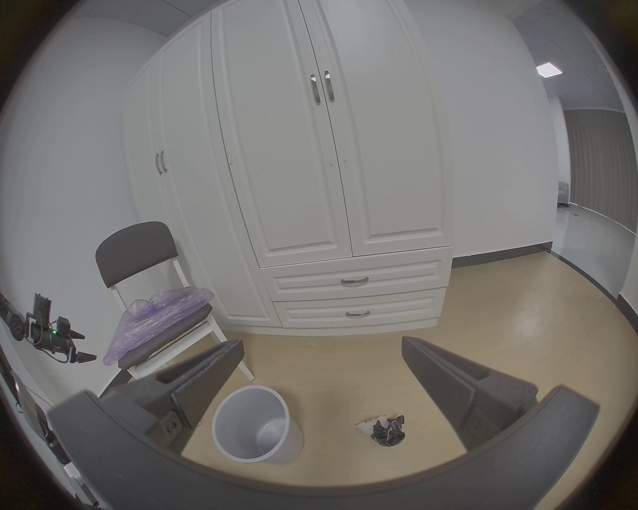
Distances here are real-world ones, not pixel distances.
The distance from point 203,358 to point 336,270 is 25 inches.
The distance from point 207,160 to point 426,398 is 49 inches.
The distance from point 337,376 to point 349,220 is 25 inches.
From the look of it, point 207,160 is 22 inches from the camera.
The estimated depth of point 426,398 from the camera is 18 inches.
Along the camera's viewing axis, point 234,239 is 27 inches out.
